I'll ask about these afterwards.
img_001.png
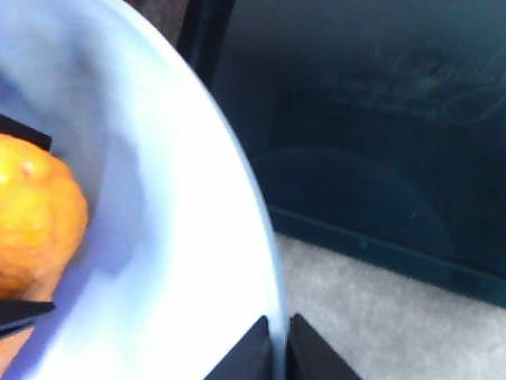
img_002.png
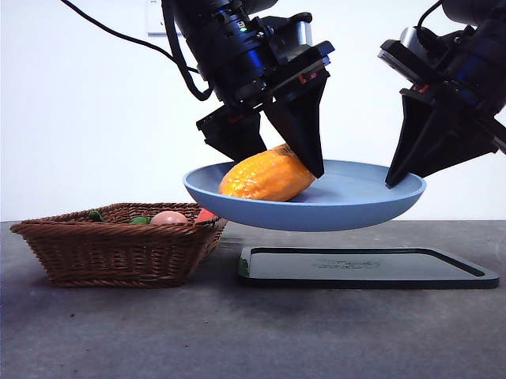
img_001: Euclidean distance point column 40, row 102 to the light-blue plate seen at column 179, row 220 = 2.6 inches
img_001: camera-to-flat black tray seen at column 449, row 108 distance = 8.0 inches
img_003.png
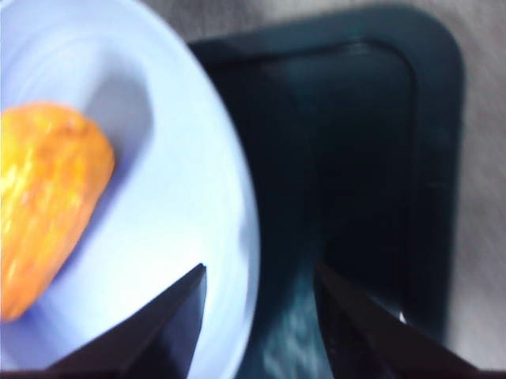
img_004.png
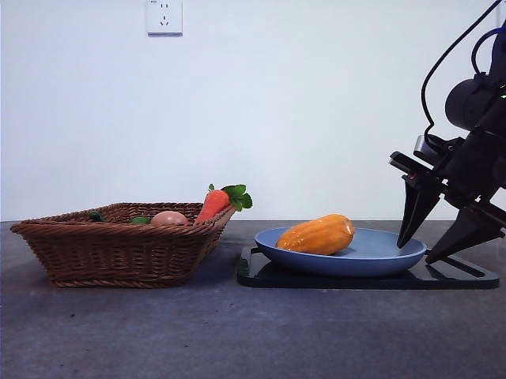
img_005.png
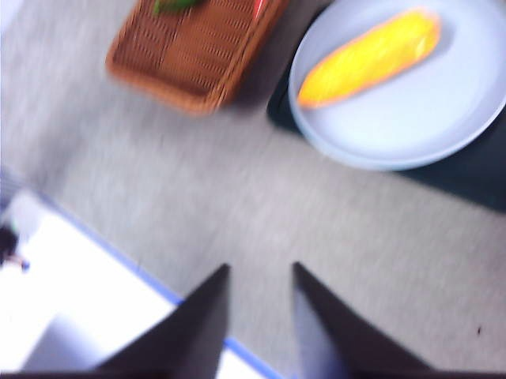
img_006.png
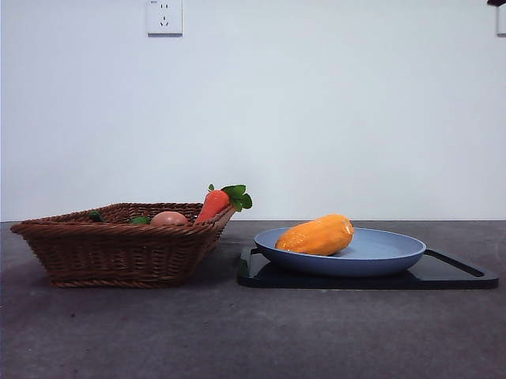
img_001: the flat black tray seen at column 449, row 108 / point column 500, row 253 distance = 2.4 inches
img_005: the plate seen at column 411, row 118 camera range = 13.4 inches
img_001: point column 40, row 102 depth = 6.7 inches
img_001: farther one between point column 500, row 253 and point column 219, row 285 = point column 500, row 253
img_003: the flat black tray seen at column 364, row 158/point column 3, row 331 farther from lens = point column 3, row 331
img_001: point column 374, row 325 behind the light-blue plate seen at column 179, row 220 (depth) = 2.5 inches
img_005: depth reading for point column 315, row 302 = 3.5 inches
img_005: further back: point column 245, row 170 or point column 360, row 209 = point column 245, row 170
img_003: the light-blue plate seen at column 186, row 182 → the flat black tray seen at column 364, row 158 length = 2.9 inches
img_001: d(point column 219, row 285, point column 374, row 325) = 3.9 inches
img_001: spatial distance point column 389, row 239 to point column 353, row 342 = 1.9 inches
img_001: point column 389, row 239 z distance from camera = 8.2 inches
